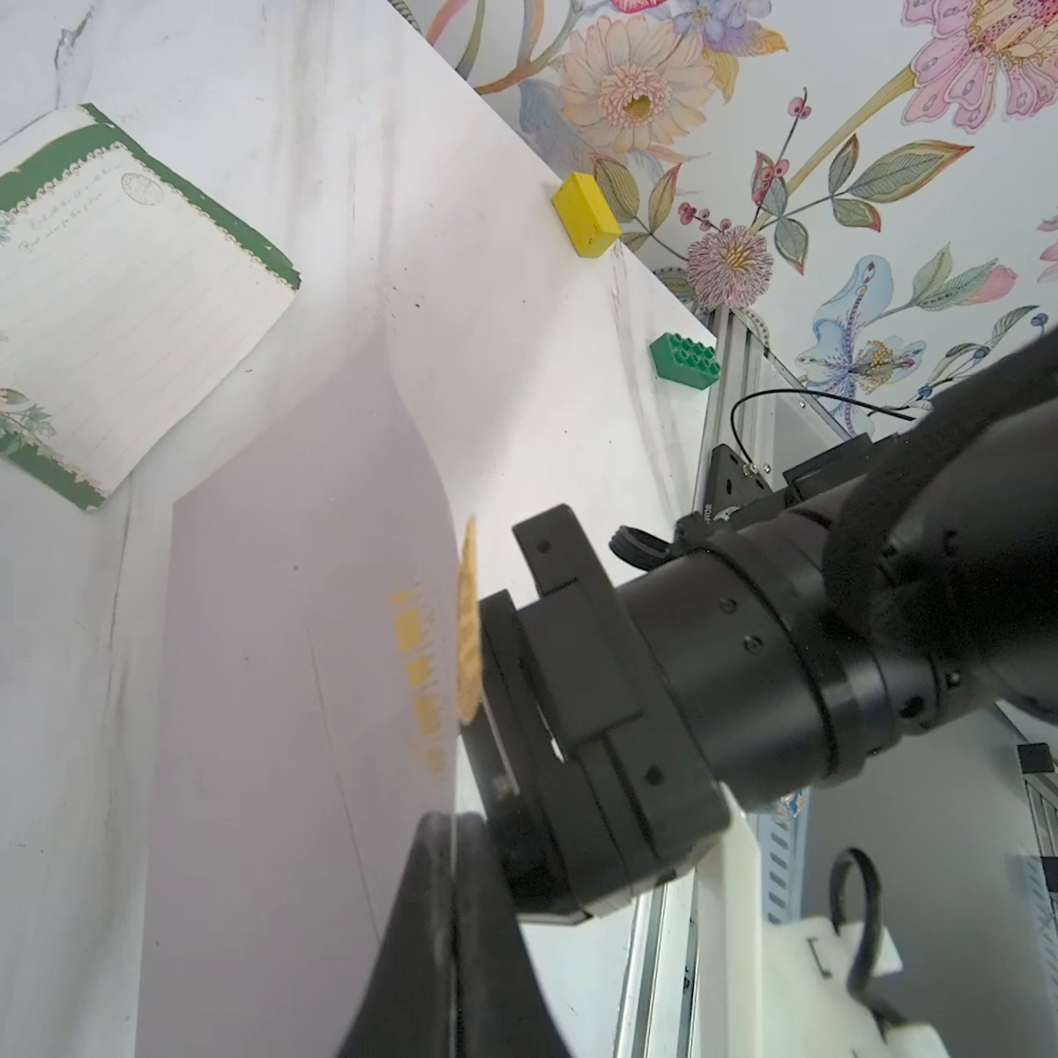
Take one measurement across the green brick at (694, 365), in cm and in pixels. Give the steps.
True size ≈ 6.9 cm
Edge pixels: (650, 349), (719, 374)
Size in pixels = √((719 - 650)² + (374 - 349)²) = 73 px
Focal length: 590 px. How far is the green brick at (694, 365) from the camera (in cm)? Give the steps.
Distance = focal length × true size / size in pixels = 590 × 6.9 / 73 = 55.8 cm
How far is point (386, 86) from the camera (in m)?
0.461
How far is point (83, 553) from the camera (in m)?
0.235
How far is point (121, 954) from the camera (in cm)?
19.8
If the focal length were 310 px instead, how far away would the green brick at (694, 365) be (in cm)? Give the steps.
Distance = focal length × true size / size in pixels = 310 × 6.9 / 73 = 29.3 cm
